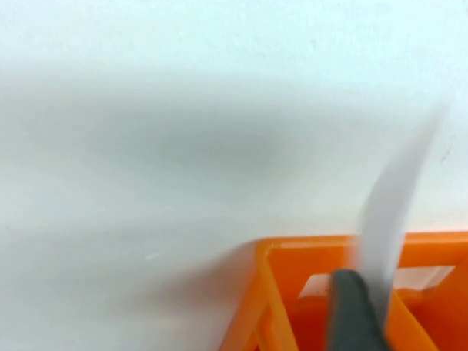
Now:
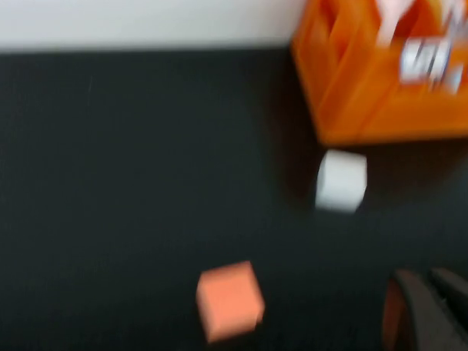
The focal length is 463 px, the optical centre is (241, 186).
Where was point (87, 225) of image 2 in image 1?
out of view
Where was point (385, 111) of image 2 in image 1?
out of view
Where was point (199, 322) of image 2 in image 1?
out of view
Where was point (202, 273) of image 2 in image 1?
out of view
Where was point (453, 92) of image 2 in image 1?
out of view
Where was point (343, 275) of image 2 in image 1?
out of view
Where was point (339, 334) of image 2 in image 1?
out of view
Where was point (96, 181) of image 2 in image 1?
out of view
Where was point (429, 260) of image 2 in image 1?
out of view
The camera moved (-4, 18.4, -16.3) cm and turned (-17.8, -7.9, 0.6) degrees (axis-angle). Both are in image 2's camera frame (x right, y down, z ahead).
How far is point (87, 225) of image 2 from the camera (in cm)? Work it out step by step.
Match in image 1: out of view, so can't triangulate
Depth by eye: about 36.7 cm
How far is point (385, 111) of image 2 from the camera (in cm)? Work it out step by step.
Match in image 1: out of view, so can't triangulate
Depth by eye: about 40.9 cm
